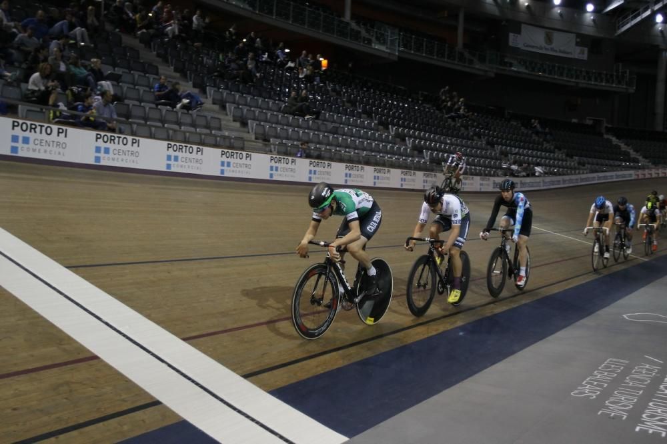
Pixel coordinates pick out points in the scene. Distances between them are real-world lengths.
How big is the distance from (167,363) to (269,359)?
63 cm

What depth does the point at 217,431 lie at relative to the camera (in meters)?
2.35

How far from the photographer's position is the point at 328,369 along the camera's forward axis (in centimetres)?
326

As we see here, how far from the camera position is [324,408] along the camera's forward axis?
272 cm

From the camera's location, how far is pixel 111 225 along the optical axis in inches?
222

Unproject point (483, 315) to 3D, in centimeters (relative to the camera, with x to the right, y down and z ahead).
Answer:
(141, 88, 502)

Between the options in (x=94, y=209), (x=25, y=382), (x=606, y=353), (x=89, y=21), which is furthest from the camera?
(x=89, y=21)

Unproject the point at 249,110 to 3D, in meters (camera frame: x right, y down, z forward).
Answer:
(-2.10, -2.78, 13.27)

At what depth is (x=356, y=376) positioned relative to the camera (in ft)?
10.5

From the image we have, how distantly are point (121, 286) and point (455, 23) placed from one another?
29177 mm

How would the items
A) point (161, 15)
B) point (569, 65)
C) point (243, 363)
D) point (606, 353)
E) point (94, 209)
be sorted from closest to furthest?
point (243, 363)
point (606, 353)
point (94, 209)
point (161, 15)
point (569, 65)

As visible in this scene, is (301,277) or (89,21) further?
(89,21)

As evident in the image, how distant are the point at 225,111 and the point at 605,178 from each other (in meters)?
20.2

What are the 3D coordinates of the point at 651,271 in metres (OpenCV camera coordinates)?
(5.43, 0.84, 9.10)

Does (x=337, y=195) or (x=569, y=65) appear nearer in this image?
(x=337, y=195)

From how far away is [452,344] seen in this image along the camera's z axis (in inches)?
158

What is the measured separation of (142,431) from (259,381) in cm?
77

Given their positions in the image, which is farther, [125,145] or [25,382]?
[125,145]

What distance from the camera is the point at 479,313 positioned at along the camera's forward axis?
508cm

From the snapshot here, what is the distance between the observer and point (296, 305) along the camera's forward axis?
349 centimetres

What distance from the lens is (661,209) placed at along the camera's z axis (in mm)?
14188

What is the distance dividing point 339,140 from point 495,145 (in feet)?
40.0

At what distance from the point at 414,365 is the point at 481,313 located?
5.94 feet
